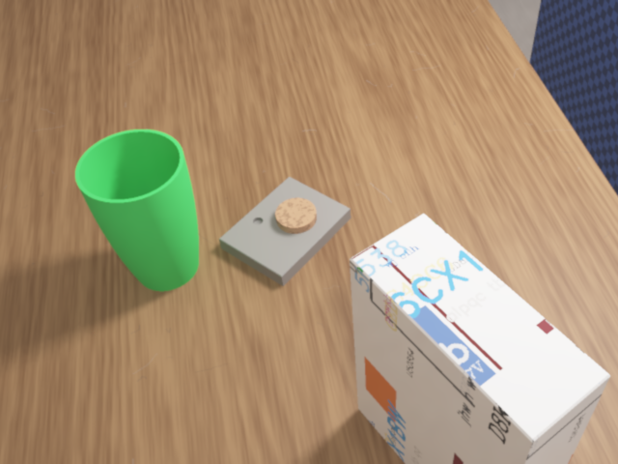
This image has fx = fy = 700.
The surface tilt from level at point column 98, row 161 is 89 deg.
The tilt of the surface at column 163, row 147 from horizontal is 89 deg.
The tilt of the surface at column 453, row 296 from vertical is 90 deg.
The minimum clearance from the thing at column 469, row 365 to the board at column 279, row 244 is 10 cm.
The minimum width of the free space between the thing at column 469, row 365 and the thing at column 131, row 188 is 14 cm.
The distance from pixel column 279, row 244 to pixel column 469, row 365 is 23 cm.
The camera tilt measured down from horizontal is 48 deg.
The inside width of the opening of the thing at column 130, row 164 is 6 cm.
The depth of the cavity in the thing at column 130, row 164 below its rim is 9 cm.
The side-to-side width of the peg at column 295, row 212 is 3 cm.
